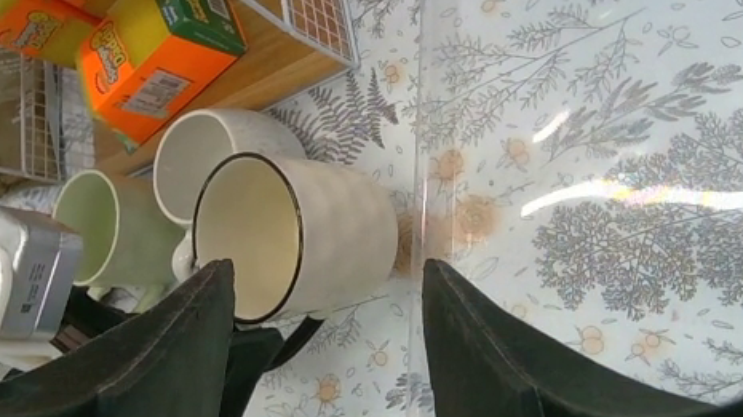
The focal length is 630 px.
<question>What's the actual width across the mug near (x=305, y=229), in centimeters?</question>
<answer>Approximately 7.9 cm</answer>
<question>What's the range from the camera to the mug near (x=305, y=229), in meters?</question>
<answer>Approximately 0.297 m</answer>
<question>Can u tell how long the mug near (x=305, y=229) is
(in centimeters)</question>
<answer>Approximately 11.3 cm</answer>
